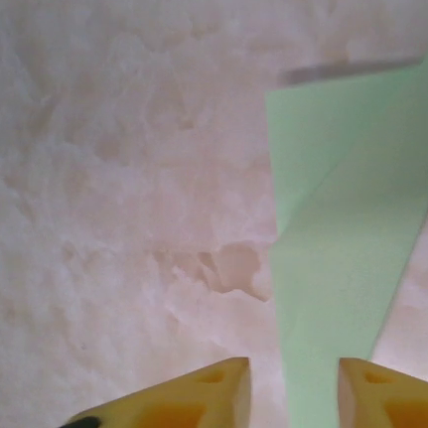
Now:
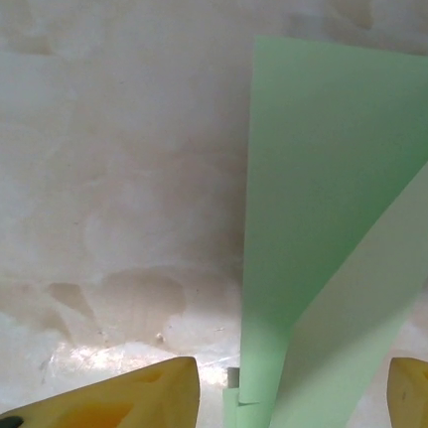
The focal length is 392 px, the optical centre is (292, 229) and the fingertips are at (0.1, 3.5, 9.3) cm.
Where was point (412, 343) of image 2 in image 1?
[414, 298]
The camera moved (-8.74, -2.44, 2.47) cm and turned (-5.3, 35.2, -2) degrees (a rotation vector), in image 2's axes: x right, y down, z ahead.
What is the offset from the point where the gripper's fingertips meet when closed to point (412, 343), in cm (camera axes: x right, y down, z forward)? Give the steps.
Same point in image 1: (414, 298)
Lens distortion: small
Corrected for the turn = (414, 298) rotated by (5.3, -35.2, 2) degrees = (163, 260)
Parallax in x = 163 - 412 = -249 px
Pixels from centre = 163 - 292 = -129 px
Depth = (focal length × move right - pixels from centre × move ahead) / parallax = (392 × (-8.74) - (-129) × 2.47) / (-249) = (-3426.08 - (-318.63)) / (-249) = -3107.45 / (-249) = 12.5 cm
Right of the camera = (x - centre x) × depth / focal length = (412 - 292) × 12.5 / 392 = 3.8 cm
Down from the camera = (y - centre y) × depth / focal length = (343 - 229) × 12.5 / 392 = 3.6 cm
From the fingertips = (right, down, depth) - fingertips = (3.8, 3.6, 12.5) - (0.1, 3.5, 9.3) = (3.7, 0.1, 3.2) cm
Would the fingertips close on that exact spot? no
